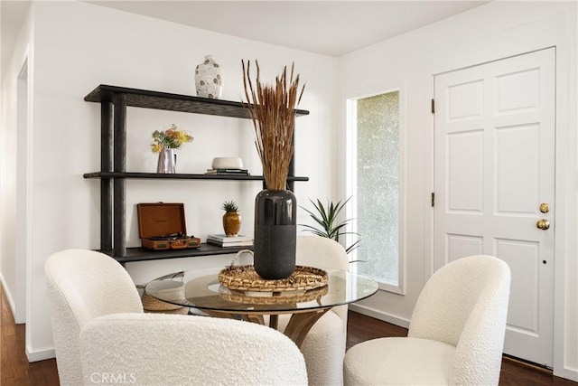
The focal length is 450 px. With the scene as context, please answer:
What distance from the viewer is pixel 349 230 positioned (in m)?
4.38

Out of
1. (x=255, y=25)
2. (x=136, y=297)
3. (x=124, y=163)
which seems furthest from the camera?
(x=255, y=25)

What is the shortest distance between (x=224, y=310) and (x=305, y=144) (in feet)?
9.93

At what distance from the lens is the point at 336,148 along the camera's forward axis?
4.47 metres

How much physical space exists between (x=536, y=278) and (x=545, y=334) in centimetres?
35

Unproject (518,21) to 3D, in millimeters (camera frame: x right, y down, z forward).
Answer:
(1525, -1139, 2988)

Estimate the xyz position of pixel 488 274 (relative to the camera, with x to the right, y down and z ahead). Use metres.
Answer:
(0.76, 0.31, 1.73)

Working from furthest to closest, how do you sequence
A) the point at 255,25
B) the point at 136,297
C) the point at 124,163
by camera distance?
the point at 255,25 → the point at 124,163 → the point at 136,297

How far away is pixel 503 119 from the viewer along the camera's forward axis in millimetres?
3078

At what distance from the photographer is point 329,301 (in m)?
1.51

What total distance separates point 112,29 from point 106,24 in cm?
5

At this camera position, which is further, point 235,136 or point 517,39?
point 235,136

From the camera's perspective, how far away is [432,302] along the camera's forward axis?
1.93 metres

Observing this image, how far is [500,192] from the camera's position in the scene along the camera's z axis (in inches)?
122

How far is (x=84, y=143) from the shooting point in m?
3.15

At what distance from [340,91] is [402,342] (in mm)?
3058

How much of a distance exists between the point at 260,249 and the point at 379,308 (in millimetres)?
2631

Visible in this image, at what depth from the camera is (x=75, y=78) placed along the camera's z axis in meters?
3.12

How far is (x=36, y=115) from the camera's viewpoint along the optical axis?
2.99 m

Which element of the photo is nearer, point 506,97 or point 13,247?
point 506,97

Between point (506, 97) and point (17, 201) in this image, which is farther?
point (17, 201)

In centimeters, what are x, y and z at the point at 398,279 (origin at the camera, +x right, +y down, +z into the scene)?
(94, 74, 385)

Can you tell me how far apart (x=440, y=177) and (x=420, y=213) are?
35 cm
